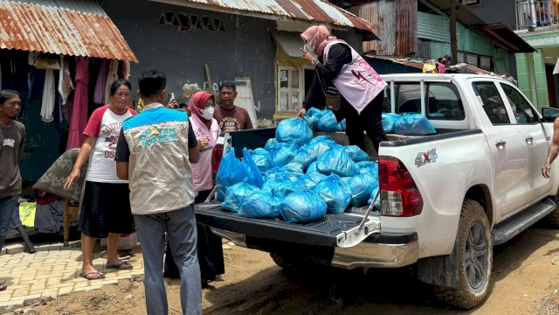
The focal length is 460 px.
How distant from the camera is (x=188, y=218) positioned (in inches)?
121

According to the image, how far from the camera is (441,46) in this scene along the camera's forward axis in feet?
57.9

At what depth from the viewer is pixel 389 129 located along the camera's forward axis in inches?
175

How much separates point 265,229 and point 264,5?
6.54 meters

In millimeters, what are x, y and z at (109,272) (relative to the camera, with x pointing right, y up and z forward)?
(-1760, -1190, 4734)

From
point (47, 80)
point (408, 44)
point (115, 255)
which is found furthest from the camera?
point (408, 44)

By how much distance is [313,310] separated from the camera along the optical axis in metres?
3.73

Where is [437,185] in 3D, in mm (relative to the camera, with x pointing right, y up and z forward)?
(1045, -182, 3029)

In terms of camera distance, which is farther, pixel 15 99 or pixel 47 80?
pixel 47 80

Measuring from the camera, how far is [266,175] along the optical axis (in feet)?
12.2

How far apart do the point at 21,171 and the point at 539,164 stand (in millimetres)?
6684

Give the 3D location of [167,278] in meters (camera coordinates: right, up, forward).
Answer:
(-1.12, -1.20, 4.55)

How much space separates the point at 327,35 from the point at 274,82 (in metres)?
5.30

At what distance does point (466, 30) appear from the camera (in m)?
18.4

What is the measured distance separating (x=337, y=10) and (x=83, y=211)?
812 cm

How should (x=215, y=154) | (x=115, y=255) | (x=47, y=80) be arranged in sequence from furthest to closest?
(x=47, y=80), (x=115, y=255), (x=215, y=154)

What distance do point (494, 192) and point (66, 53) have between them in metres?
5.16

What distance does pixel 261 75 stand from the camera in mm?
9469

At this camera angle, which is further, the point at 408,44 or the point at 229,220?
the point at 408,44

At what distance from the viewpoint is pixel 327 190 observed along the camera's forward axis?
315 centimetres

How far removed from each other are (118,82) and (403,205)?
2.99 m

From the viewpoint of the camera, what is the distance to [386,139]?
4.20 m

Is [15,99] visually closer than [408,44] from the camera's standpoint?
Yes
